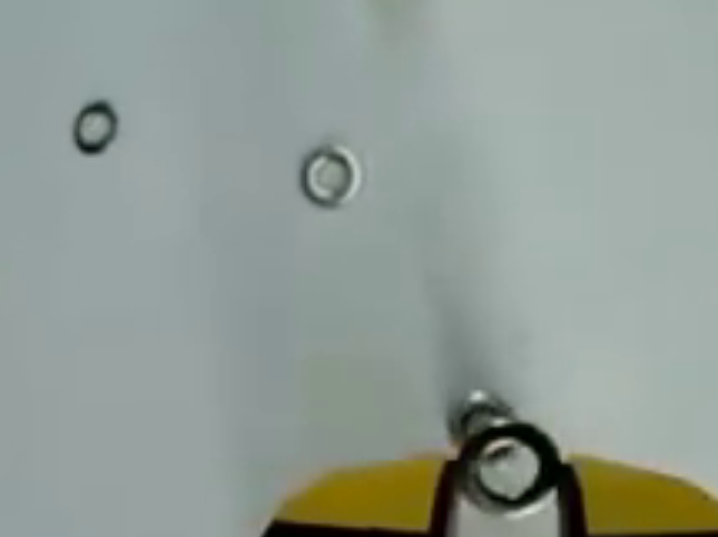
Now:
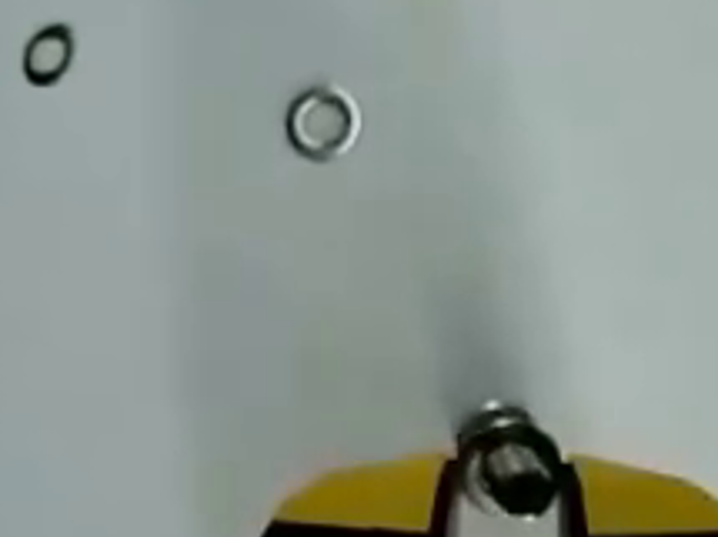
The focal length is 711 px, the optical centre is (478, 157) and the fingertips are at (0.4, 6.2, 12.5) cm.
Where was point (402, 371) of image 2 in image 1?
[402, 384]
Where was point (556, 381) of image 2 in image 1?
[544, 389]
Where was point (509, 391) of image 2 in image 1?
[505, 397]
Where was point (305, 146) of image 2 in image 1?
[317, 196]
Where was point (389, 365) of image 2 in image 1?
[389, 380]
